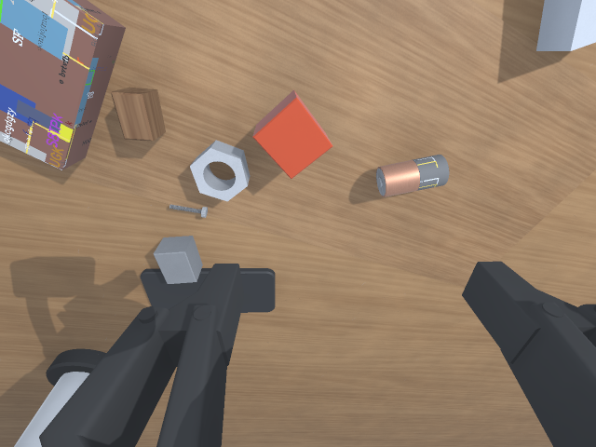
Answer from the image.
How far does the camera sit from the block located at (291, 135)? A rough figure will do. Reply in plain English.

About 167 millimetres from the camera.

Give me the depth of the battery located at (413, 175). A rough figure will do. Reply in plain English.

About 202 millimetres from the camera.

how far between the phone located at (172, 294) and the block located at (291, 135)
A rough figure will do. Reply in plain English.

Looks like 224 millimetres.

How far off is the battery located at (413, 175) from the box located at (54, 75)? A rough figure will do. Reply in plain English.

Approximately 242 millimetres.

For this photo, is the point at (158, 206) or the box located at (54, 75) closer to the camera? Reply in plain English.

The box located at (54, 75), I think.

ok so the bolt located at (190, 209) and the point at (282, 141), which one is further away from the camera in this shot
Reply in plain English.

My answer is the bolt located at (190, 209).

